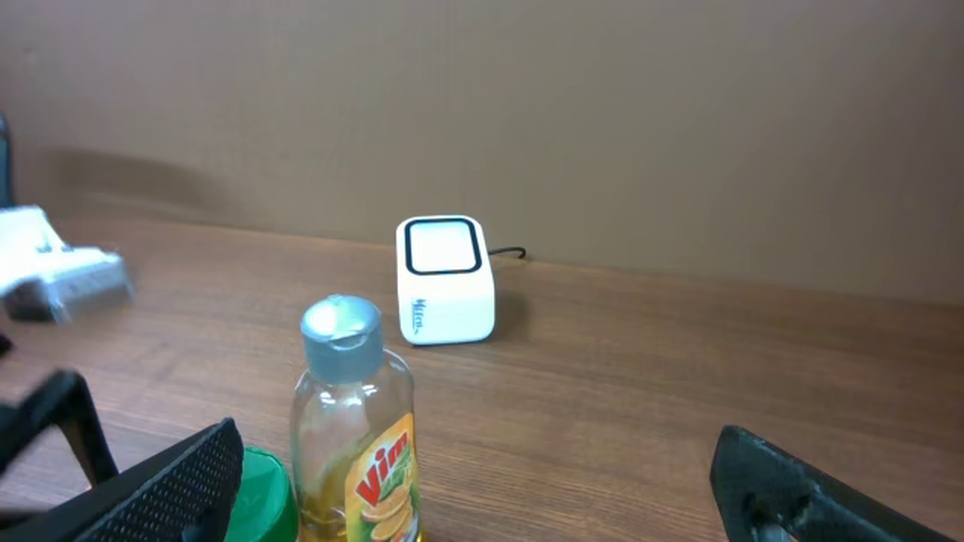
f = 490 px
1. If the green lid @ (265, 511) were shoved to the right across the picture, would it head toward the edge or the middle? Return JSON.
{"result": "the middle"}
2. From the camera's point of view, which way should the gripper move to reach the bottle @ (353, 414), left or right? Return JSON.
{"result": "left"}
3. For the green lid to come early in a sideways sweep across the picture, which side should the sweep start on, left or right? Return JSON.
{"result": "left"}
